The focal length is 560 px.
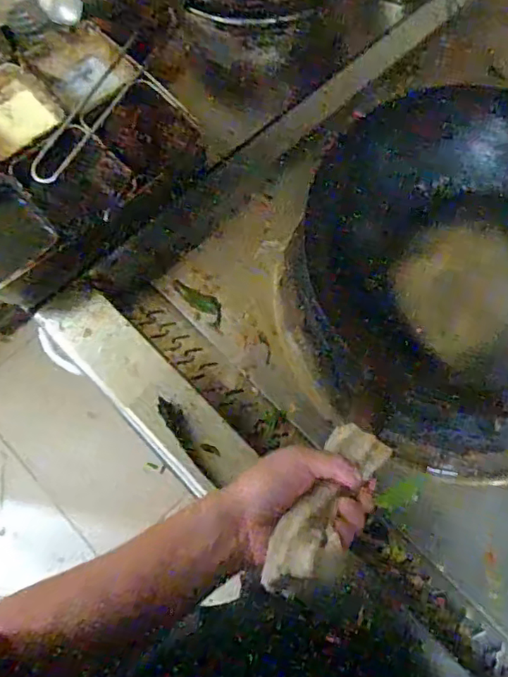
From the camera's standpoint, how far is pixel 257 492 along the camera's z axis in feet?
1.34

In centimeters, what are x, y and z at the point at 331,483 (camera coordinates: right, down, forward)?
(5.9, 10.8, 41.3)

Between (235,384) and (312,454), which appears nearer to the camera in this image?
(312,454)

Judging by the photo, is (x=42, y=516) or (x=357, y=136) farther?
(x=42, y=516)

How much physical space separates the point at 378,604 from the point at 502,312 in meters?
0.37

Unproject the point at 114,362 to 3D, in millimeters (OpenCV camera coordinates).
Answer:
(-159, 29, 686)

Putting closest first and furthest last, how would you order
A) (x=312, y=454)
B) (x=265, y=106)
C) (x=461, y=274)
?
(x=312, y=454)
(x=461, y=274)
(x=265, y=106)

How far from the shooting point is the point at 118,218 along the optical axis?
727 millimetres

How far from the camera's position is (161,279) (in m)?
0.74

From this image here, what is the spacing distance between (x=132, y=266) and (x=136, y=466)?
30.63 inches

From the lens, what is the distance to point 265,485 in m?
0.41

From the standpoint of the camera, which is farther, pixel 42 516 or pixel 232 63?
pixel 42 516

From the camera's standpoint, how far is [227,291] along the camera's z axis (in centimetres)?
74.3

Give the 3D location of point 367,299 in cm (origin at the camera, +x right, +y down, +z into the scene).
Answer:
(14.6, -5.0, 70.0)

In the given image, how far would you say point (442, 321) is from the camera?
0.68 metres

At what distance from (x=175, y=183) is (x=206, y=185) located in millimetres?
38

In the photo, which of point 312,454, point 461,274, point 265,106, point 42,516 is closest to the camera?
point 312,454

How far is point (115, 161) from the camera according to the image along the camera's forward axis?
0.71 meters

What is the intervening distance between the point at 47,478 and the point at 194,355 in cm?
84.7

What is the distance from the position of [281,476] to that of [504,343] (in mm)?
399

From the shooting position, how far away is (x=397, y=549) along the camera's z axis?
2.037 feet

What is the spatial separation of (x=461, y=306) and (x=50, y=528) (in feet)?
3.65

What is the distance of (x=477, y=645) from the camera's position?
58.0 cm
